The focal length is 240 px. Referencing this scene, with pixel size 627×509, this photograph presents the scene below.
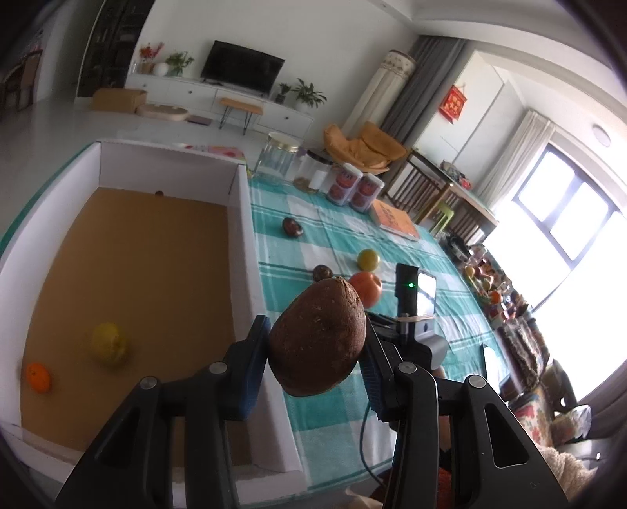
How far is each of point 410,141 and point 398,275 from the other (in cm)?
265.6

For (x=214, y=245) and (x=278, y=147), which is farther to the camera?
(x=278, y=147)

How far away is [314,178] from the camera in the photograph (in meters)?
0.647

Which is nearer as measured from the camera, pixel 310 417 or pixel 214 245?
pixel 310 417

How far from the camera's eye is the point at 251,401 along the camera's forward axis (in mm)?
73

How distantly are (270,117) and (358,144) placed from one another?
40.98 inches

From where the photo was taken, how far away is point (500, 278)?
122.9 cm

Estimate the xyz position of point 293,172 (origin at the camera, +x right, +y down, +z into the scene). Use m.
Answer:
(-0.047, -0.245, 0.650)

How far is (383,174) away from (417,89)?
115.5 centimetres

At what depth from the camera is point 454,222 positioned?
305.2 centimetres

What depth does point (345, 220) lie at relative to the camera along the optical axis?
0.659 m

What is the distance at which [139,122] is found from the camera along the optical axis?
155.3 centimetres

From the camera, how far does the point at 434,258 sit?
0.794 metres

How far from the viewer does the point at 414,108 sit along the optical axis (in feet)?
7.049

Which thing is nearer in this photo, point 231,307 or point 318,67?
point 231,307

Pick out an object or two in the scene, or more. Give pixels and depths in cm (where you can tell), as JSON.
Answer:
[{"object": "worktop", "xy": [337, 411], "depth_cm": 27.1}, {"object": "yellow fruit", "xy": [109, 343]}, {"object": "sweet potato", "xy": [318, 337], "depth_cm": 8.9}, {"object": "small orange", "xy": [38, 377]}, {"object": "box", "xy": [245, 235], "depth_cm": 27.7}]

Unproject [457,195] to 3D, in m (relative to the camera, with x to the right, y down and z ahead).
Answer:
(2.012, -0.870, 2.791)

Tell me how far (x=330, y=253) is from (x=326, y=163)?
26.9 centimetres
